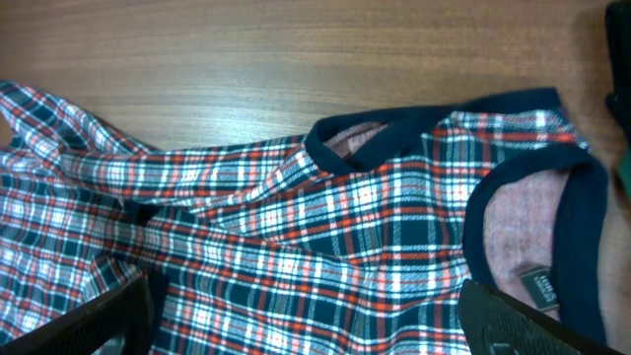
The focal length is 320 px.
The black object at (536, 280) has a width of 0.7 inches.
